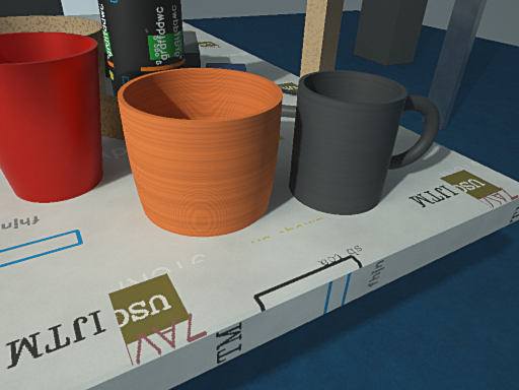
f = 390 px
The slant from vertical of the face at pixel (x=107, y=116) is 0 degrees.
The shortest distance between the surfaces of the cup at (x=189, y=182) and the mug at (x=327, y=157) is 0.012 metres.
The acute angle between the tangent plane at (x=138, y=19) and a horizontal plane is 90 degrees.
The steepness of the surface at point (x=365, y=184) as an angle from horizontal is 90 degrees.
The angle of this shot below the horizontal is 33 degrees.
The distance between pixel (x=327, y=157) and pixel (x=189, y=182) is 0.086 metres.
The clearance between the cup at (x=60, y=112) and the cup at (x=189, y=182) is 0.021 metres.
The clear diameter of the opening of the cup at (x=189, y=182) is 0.088 metres.
